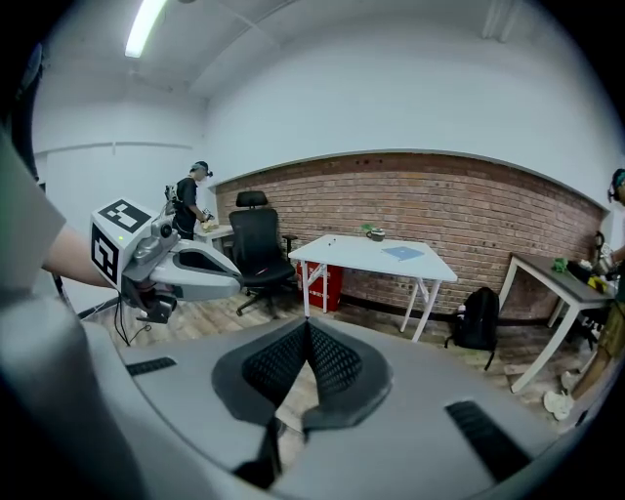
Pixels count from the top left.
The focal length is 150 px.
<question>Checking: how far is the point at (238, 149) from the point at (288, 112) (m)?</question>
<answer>0.82 m</answer>
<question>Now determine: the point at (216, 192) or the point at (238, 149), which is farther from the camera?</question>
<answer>the point at (216, 192)</answer>
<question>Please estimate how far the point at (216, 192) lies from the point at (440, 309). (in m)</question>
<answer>3.43 m</answer>
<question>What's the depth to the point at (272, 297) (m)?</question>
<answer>1.63 m</answer>
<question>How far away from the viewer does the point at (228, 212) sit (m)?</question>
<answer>2.17 m</answer>
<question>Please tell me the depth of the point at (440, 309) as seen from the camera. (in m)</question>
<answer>1.04 m</answer>
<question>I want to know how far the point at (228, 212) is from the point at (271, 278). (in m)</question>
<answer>1.61 m</answer>
